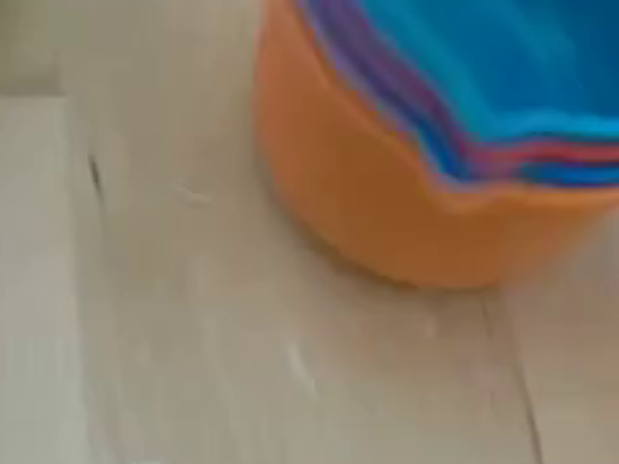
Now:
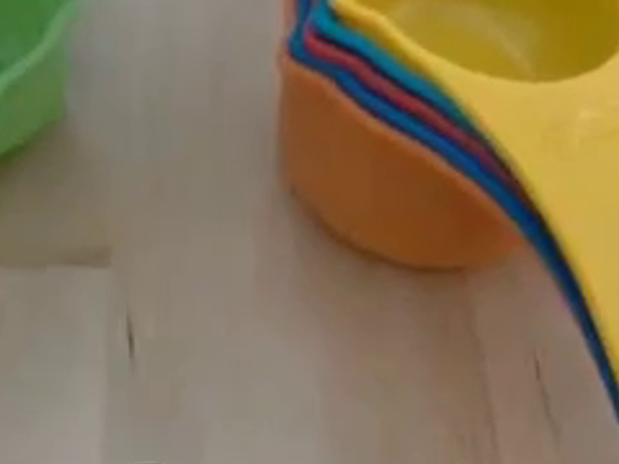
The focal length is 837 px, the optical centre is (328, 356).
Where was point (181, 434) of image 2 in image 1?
[165, 278]
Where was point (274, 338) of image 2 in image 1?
[256, 172]
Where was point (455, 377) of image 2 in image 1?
hidden
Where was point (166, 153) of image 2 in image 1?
out of view
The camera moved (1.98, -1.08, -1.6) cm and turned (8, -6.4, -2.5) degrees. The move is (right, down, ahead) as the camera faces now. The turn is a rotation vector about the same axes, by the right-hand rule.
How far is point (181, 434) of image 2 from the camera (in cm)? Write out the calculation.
Same point in image 1: (165, 278)
Lens distortion: small
Without the rotation = (165, 278) rotated by (-8, 6.4, 2.5) degrees = (262, 391)
Shift in x = 262 − 181 = 81 px
Pixels from centre = 262 − 328 = -66 px
Depth = (focal length × move right − pixels from centre × move ahead) ÷ shift = (837 × 1.98 − (-66) × (-1.6)) ÷ 81 = (1657.26 − 105.6) ÷ 81 = 1551.66 ÷ 81 = 19.2 cm
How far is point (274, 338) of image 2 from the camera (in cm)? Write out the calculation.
Same point in image 1: (256, 172)
Lens distortion: small
Without the rotation = (256, 172) rotated by (-8, 6.4, 2.5) degrees = (356, 291)
Shift in x = 356 − 274 = 82 px
Pixels from centre = 356 − 328 = 28 px
Depth = (focal length × move right − pixels from centre × move ahead) ÷ shift = (837 × 1.98 − 28 × (-1.6)) ÷ 82 = (1657.26 − (-44.8)) ÷ 82 = 1702.06 ÷ 82 = 20.8 cm
